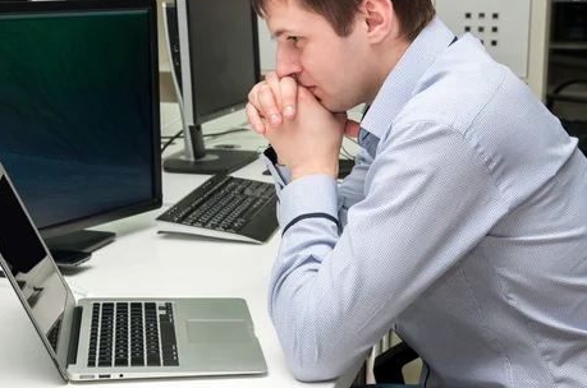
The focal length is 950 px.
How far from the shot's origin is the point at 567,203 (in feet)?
3.52

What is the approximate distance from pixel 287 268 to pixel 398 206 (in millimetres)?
183

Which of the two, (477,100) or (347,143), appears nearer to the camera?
(477,100)

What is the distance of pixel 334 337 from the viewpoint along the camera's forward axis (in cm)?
104

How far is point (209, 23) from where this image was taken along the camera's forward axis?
207 cm

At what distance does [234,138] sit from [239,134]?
0.19ft

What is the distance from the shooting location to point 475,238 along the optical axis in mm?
1007

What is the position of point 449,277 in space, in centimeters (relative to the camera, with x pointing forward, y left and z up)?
(107, -18, -9)

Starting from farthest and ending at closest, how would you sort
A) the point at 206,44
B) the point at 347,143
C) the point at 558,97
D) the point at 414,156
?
the point at 558,97 → the point at 347,143 → the point at 206,44 → the point at 414,156

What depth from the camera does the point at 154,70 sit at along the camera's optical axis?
5.46 feet

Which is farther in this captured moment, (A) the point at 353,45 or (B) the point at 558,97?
(B) the point at 558,97

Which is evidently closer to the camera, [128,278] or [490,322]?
[490,322]

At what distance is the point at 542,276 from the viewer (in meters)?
1.05

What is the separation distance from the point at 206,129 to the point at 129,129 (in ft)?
3.57

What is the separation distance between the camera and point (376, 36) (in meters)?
1.15

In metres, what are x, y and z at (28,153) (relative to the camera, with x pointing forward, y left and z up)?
(1.47, 0.41, 0.06)

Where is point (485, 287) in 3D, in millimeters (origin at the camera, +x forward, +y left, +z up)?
(1066, -216, -106)

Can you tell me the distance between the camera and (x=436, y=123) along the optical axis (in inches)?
39.0

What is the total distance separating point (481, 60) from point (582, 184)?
187mm

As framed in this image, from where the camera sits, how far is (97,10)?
61.4 inches

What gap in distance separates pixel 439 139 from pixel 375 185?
86mm

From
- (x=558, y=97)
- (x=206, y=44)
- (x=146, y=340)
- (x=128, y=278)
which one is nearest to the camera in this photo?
(x=146, y=340)

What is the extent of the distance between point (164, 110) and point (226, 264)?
5.02 feet
